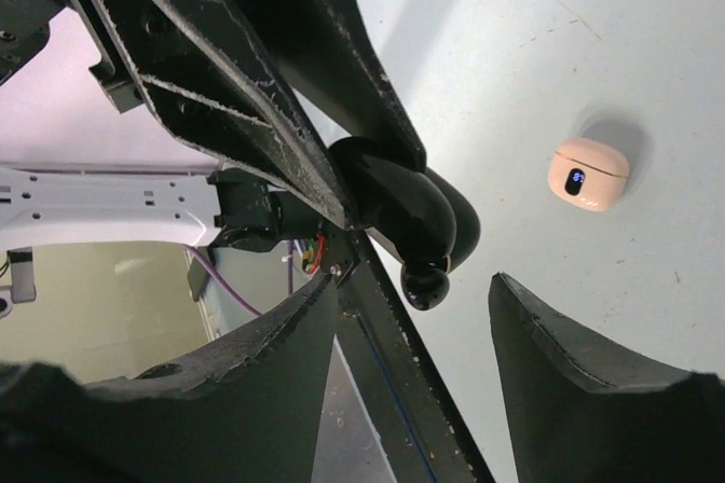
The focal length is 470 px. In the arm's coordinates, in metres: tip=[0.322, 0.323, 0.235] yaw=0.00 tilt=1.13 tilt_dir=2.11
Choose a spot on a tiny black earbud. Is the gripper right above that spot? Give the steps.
Tiny black earbud: at (425, 279)
Spot straight below the gripper: (665, 253)
Error right in the image ≈ 0.014 m, after correcting for the viewing angle (in raw pixels, the point is left of the landing spot)
Error up in the image ≈ 0.002 m
Image right, in the arm's axes = (cos(yaw), sin(yaw)) = (cos(0.00), sin(0.00)) = (1.000, 0.000)
Image up, in the arm's axes = (-sin(yaw), cos(yaw)) = (0.000, 1.000)
Move = error right × image right + error up × image up = 0.014 × (1.000, 0.000) + 0.002 × (0.000, 1.000) = (0.014, 0.002) m
Target = tip + move = (0.322, 0.323) + (0.014, 0.002) = (0.336, 0.325) m
Distance to move = √(0.014² + 0.002²) = 0.014 m
Lined up (within 0.02 m)? 0.014 < 0.02, so yes
